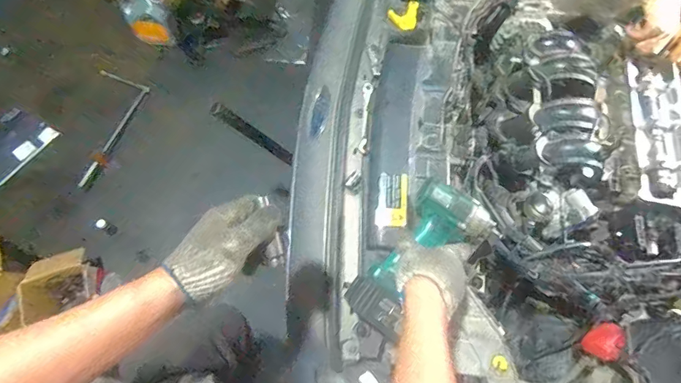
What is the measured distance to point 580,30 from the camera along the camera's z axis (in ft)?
3.792

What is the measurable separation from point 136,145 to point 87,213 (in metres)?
0.346

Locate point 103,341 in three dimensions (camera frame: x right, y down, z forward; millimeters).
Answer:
(-222, 141, 399)

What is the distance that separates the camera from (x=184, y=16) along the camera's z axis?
70.25 inches

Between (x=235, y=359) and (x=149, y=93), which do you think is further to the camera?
(x=149, y=93)

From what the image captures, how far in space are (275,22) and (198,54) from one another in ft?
1.214

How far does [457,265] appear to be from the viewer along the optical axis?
566mm

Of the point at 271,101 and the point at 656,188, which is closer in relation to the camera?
the point at 656,188

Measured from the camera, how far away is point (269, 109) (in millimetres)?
1987

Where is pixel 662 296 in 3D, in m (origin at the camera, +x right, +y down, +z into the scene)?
(0.594, 0.193, 0.786)

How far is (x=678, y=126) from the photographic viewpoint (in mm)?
860

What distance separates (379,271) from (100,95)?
1.662 m

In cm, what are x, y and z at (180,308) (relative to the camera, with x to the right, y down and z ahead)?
(-16.5, 12.2, 44.2)

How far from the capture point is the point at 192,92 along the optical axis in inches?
76.08

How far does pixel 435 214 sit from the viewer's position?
66.0 centimetres

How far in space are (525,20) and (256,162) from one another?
44.74 inches

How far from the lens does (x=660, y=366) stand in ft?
2.280

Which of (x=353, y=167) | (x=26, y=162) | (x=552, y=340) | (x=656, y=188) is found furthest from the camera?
(x=26, y=162)

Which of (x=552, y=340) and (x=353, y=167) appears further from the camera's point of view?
(x=552, y=340)

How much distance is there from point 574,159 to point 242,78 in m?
1.527

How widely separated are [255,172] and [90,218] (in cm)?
64.1

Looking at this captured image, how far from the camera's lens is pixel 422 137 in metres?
0.771

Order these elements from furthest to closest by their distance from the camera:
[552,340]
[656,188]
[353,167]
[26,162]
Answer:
1. [26,162]
2. [552,340]
3. [656,188]
4. [353,167]
